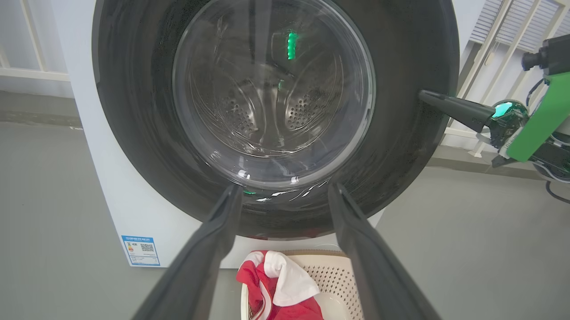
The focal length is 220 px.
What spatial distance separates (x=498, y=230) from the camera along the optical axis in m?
0.89

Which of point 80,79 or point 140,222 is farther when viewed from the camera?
point 140,222

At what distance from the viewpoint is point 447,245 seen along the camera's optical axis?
0.78 metres

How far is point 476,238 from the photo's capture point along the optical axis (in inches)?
32.88

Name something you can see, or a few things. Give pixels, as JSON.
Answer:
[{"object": "door", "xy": [134, 111]}]

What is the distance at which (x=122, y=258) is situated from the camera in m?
0.56

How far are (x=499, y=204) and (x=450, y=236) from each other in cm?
50.5

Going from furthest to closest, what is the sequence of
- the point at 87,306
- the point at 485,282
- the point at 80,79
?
the point at 485,282
the point at 87,306
the point at 80,79

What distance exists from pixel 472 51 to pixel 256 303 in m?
1.48

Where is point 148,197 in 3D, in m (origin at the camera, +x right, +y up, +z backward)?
(-0.277, -0.089, -0.435)

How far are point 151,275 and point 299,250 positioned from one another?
383 mm

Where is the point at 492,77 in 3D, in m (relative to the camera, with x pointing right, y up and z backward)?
(1.123, 0.418, -1.121)

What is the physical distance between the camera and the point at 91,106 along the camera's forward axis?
337mm

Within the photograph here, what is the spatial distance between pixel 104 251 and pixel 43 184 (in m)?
0.44

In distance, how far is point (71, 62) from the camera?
0.986ft

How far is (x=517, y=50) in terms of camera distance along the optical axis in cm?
103.4

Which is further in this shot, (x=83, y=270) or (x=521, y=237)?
(x=521, y=237)

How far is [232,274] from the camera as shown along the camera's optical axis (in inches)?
22.03
